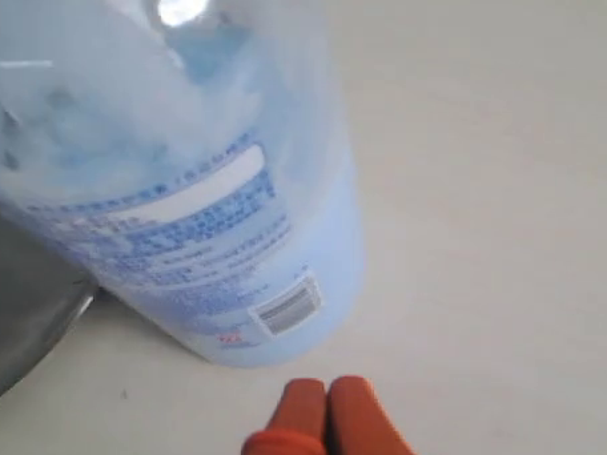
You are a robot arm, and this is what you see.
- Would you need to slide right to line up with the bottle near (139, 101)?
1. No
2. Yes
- 1
